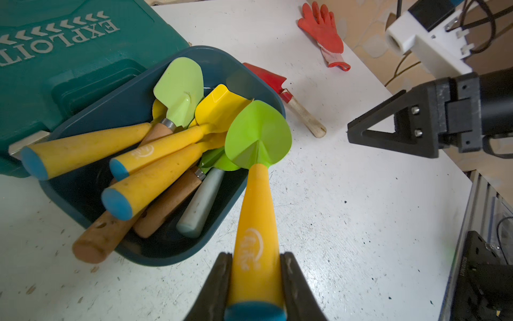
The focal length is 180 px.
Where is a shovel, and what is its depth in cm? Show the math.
Location: (273, 79)
Edge pixels: (262, 68), (325, 132)
Apparent size = √((325 − 262)² + (132 − 68)²) = 90 px
Actual size ≈ 16.4 cm
Depth = focal length × actual size ÷ apparent size = 180 × 16.4 ÷ 90 = 32.8 cm
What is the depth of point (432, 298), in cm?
29.2
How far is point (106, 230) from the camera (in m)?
0.123
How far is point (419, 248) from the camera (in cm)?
32.4
